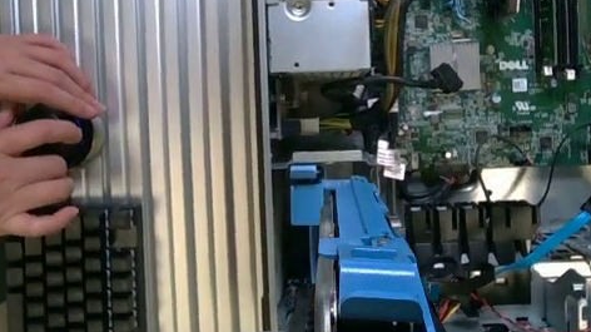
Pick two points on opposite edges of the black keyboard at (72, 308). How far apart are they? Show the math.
True size ≈ 12.4 cm
Edge pixels: (8, 311), (143, 306)
Size in pixels = √((143 − 8)² + (311 − 306)²) = 135 px
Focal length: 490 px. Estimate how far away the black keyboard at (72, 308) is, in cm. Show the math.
Depth = focal length × true size ÷ size in pixels = 490 × 12.4 ÷ 135 = 45.0 cm
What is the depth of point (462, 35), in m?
0.450
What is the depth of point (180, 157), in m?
0.480
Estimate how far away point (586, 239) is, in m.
0.421
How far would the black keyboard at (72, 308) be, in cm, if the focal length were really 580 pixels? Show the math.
Depth = focal length × true size ÷ size in pixels = 580 × 12.4 ÷ 135 = 53.3 cm
